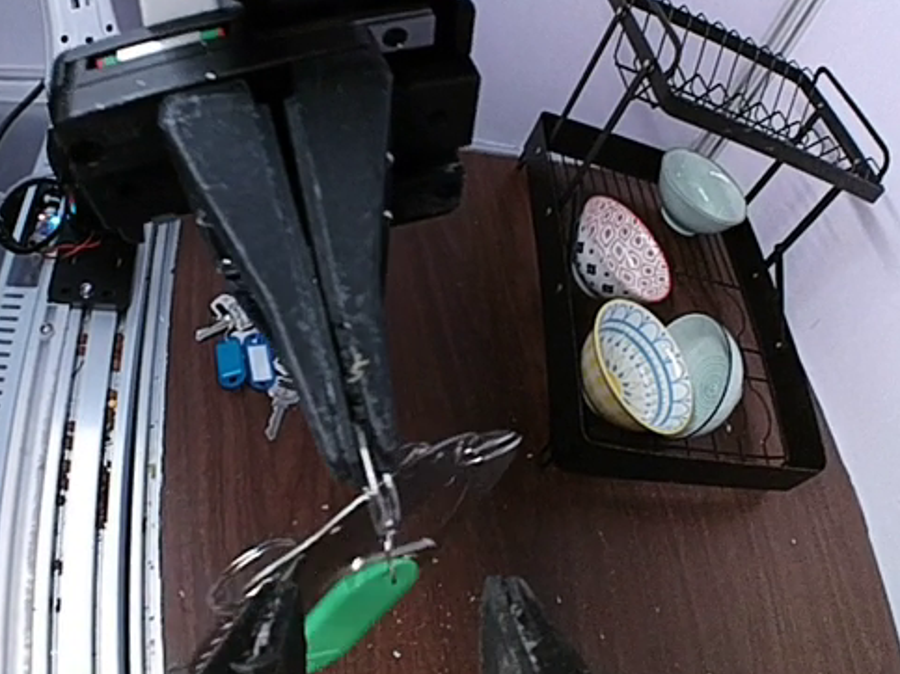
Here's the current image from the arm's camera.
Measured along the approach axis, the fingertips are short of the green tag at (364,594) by 1.7 centimeters.
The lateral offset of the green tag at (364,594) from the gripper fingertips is 0.5 centimeters to the left.
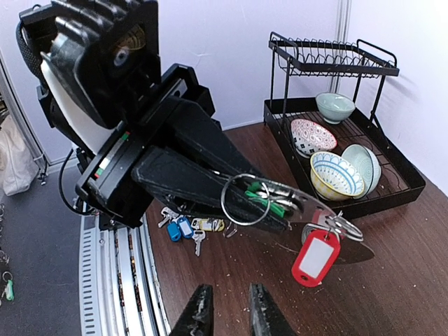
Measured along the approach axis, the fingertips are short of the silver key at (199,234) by 27.8 centimeters.
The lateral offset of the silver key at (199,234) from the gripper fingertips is 5.2 centimeters to the left.
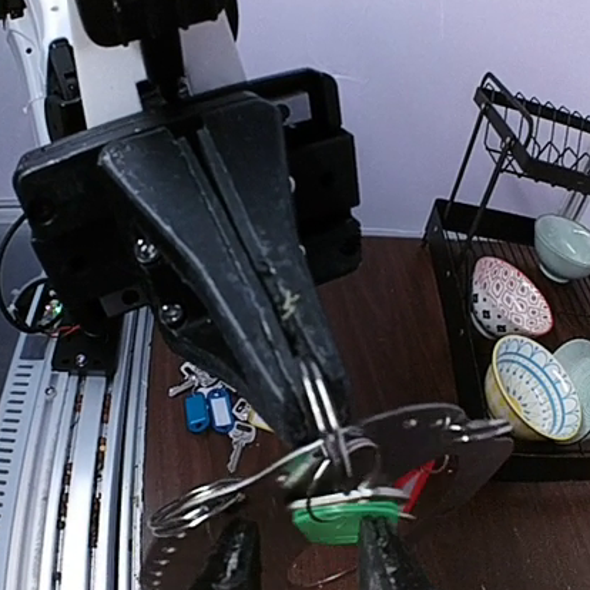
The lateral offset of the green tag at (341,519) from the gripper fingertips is 0.6 centimeters to the right.
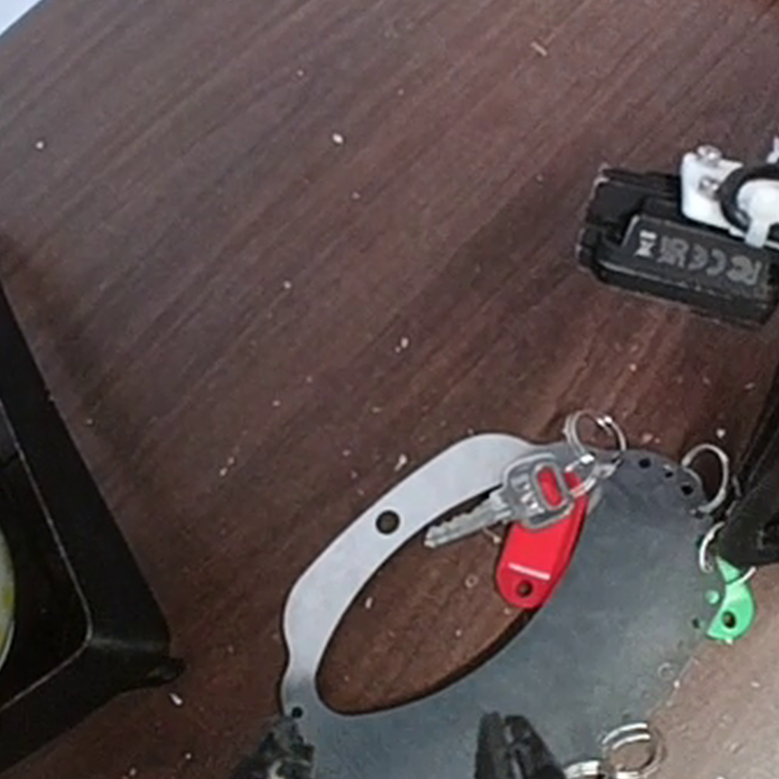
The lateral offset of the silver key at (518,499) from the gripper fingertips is 4.1 centimeters to the right.
